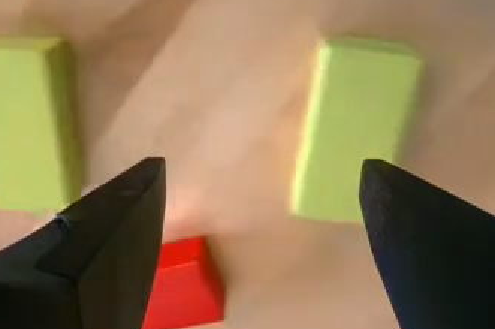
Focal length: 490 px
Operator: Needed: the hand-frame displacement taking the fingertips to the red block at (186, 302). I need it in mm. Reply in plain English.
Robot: To get to the red block at (186, 302): 26 mm to the left, 78 mm down and 47 mm forward.
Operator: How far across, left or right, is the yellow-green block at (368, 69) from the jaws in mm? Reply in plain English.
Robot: My estimate is 31 mm to the right.
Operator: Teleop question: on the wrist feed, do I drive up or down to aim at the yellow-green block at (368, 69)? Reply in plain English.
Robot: Up, in its own frame.
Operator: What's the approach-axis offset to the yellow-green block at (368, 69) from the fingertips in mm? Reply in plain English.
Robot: About 41 mm along the axis.
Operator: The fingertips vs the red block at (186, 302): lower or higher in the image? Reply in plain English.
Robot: The fingertips are higher in the image.
